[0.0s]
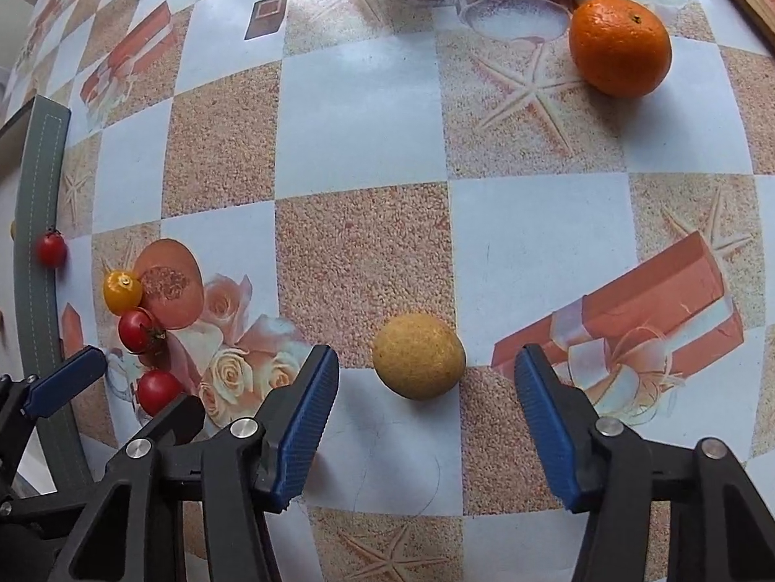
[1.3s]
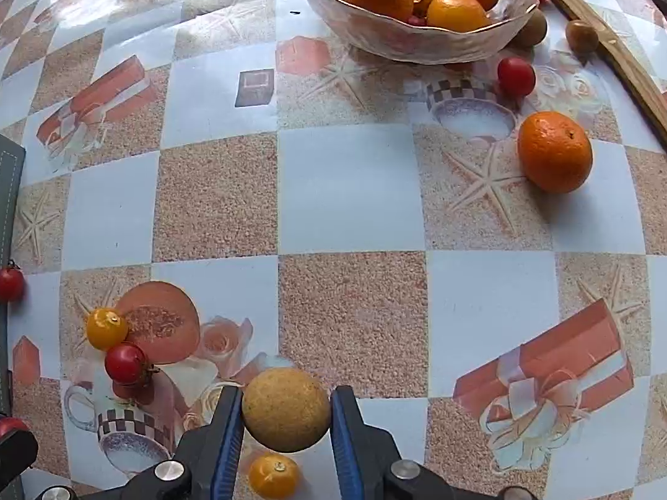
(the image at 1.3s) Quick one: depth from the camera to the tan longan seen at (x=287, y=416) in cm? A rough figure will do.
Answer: 10
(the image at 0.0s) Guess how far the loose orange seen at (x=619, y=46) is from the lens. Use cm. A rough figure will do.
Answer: 10
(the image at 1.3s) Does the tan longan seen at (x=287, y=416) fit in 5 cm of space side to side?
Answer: yes
